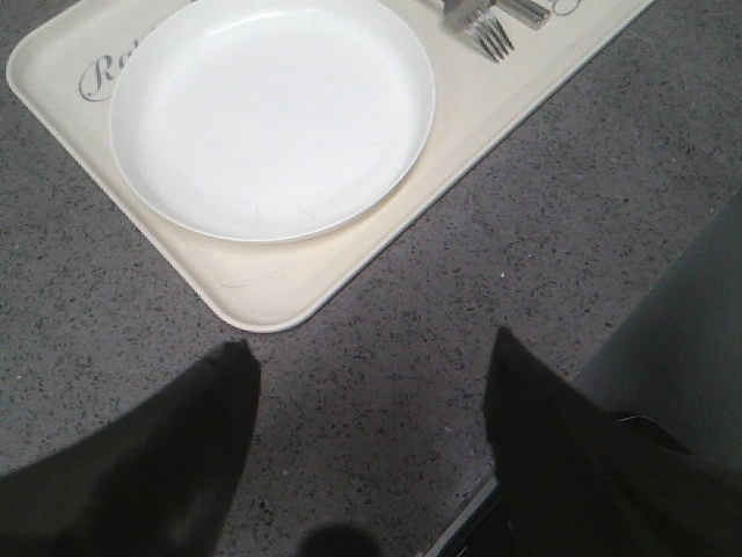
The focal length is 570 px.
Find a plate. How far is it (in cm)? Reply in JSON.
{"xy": [269, 118], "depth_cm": 33.8}
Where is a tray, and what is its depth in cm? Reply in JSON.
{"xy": [263, 287], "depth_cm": 29.5}
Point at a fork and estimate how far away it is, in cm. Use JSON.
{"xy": [480, 31], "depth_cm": 36.1}
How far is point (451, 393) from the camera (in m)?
0.268
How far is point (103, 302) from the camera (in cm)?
29.8
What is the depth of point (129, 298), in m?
0.298
